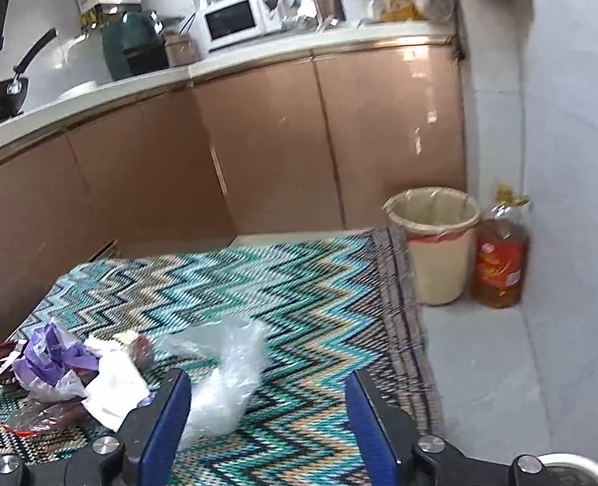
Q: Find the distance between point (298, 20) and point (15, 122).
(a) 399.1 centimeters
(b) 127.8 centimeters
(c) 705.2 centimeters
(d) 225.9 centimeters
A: b
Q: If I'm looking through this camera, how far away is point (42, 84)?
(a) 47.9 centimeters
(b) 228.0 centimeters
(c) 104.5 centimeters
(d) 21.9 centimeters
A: c
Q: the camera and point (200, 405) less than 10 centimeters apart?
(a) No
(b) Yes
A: a
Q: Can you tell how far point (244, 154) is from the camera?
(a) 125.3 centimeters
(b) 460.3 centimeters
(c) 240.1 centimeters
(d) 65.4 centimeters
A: a
